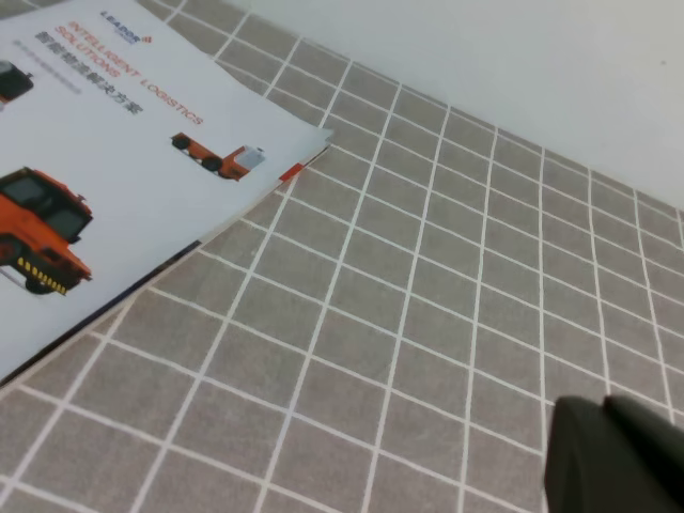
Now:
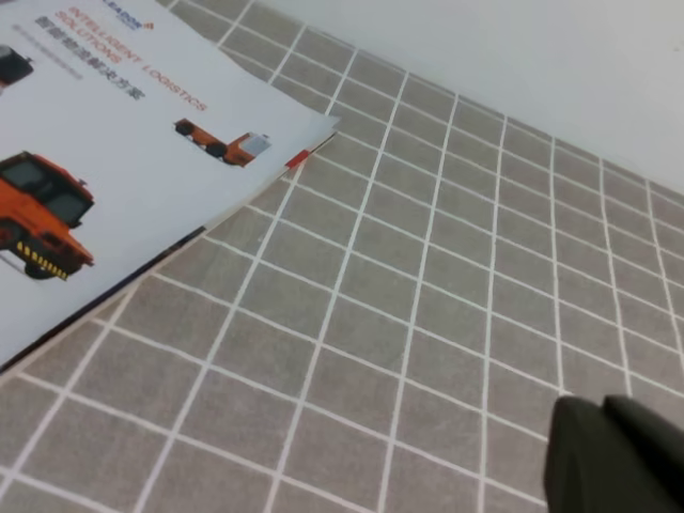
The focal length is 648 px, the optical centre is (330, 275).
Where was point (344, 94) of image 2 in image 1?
[338, 107]
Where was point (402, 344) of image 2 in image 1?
[389, 355]
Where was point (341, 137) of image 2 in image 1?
[334, 150]
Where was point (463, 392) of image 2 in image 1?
[447, 402]
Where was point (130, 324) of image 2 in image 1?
[127, 337]
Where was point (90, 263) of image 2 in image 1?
[88, 278]
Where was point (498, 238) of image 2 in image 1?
[486, 250]
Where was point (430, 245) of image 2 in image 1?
[419, 257]
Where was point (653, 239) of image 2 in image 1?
[639, 250]
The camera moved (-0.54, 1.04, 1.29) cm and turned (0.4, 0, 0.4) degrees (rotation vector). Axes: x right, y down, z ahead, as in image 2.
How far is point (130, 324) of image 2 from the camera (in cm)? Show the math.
Same point in image 1: (127, 337)
Lens distortion: small
Without the rotation = (127, 337) rotated by (-0.4, 0, -0.4) degrees = (127, 343)
Parallax in y = 343 - 324 = 19 px
Pixels from centre = 343 - 275 = 68 px
Depth = (focal length * move down - pixels from centre * move ahead) / parallax = (648 * 1.04 - 68 * 1.29) / 19 = (673.92 - 87.72) / 19 = 586.2 / 19 = 30.9 cm
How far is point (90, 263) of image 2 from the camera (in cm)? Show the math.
Same point in image 1: (88, 278)
Lens distortion: small
Without the rotation = (88, 278) rotated by (-0.4, 0, -0.4) degrees = (88, 284)
Parallax in y = 284 - 263 = 21 px
Pixels from centre = 284 - 275 = 9 px
Depth = (focal length * move down - pixels from centre * move ahead) / parallax = (648 * 1.04 - 9 * 1.29) / 21 = (673.92 - 11.61) / 21 = 662.31 / 21 = 31.5 cm
